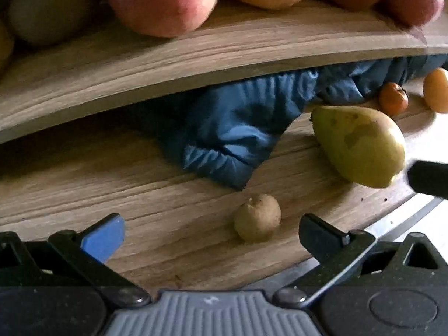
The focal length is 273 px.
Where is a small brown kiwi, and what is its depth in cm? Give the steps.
Location: (256, 219)
Edge pixels: (237, 235), (278, 204)
Span in pixels = √((278 − 237)² + (235 − 204)²) = 51 px
Physical span ≈ 3.0 cm
Distance = focal length × physical span / span in pixels = 273 × 3.0 / 51 = 16.1 cm
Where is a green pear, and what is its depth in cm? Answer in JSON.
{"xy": [360, 145], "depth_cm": 14.9}
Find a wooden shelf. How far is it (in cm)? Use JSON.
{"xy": [209, 56], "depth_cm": 14.5}
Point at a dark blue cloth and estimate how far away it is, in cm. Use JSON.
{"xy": [239, 130], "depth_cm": 17.1}
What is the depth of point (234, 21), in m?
0.159
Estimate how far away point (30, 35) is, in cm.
12.9
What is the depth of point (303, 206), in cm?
17.3
